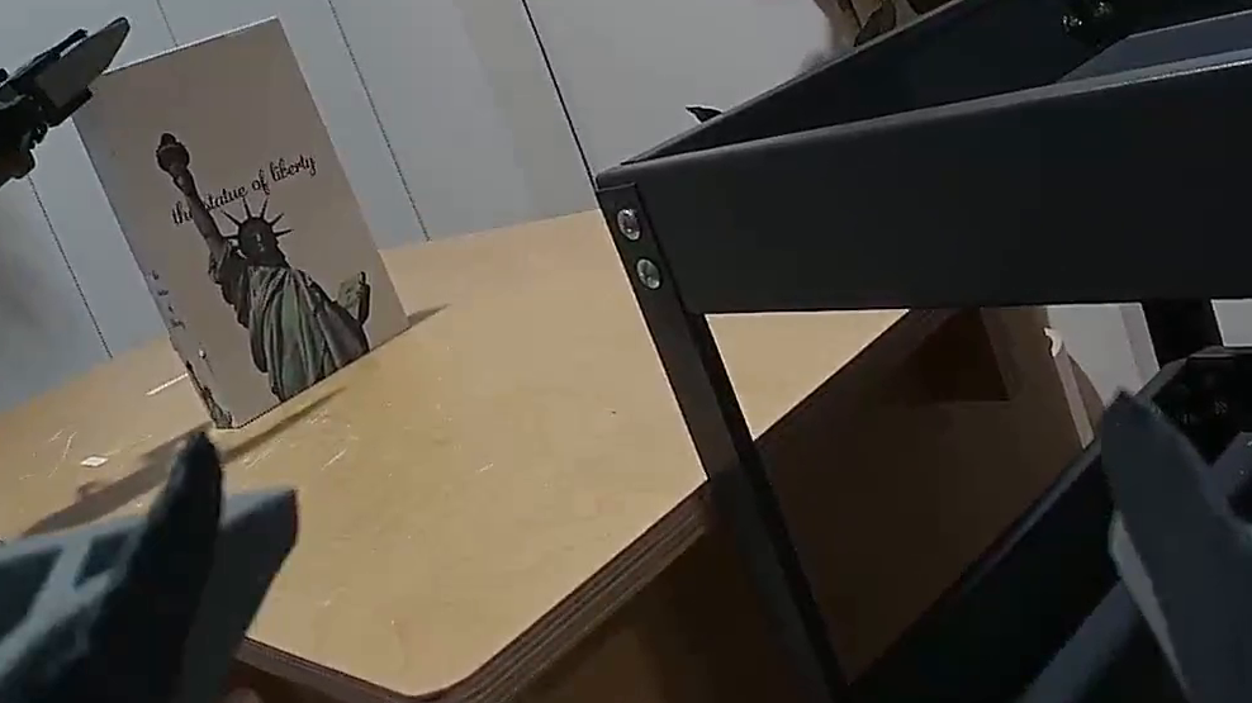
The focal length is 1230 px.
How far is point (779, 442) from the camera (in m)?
0.533
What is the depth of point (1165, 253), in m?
0.308
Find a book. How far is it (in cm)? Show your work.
Pixel: (237, 208)
Edge pixels: (139, 262), (343, 174)
Size in pixels = sqrt((343 - 139)^2 + (262 - 174)^2) = 222 px
Real size ≈ 17.4 cm
Depth = focal length * real size / size in pixels = 1230 * 17.4 / 222 = 96.4 cm
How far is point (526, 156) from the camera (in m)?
2.714
